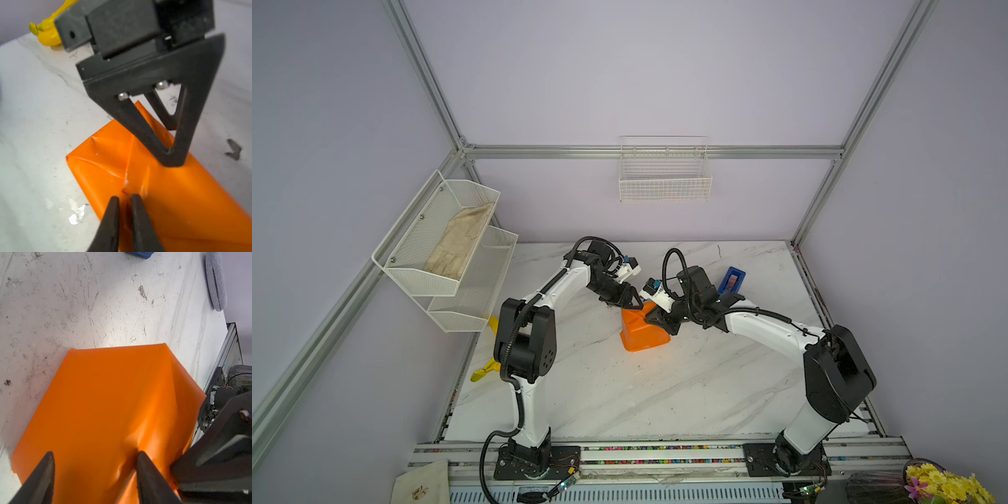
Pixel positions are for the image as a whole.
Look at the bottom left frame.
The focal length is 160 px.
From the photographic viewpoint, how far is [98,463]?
9.2cm

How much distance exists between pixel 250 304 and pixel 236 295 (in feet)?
0.166

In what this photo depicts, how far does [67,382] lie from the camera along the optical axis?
0.158 m

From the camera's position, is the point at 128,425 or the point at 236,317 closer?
the point at 128,425

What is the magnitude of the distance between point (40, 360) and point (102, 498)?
0.145m

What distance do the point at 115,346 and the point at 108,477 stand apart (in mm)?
196

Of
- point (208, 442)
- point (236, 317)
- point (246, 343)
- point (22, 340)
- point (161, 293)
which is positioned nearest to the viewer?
point (208, 442)

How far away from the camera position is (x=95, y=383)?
0.128 m

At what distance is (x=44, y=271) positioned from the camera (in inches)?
6.65

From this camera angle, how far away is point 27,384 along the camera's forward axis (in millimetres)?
166

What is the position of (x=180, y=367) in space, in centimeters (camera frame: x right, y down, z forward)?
(3.6, -0.7, 12.4)

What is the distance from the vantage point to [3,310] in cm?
14.3

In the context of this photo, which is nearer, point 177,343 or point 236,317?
point 177,343

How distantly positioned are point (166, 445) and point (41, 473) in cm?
7.9

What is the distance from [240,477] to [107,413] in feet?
0.259

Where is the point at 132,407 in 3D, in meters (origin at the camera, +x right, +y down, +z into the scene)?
(0.003, 0.016, 0.100)

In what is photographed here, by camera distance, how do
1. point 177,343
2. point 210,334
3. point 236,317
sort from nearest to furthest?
point 177,343 < point 210,334 < point 236,317

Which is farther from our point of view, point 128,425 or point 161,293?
point 161,293

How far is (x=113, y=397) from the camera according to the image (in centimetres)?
11.1

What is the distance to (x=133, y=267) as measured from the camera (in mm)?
276

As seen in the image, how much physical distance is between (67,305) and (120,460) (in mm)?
178

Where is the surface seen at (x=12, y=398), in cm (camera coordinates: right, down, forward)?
(-12.0, 2.0, 15.5)

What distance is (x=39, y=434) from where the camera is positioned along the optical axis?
0.140 m
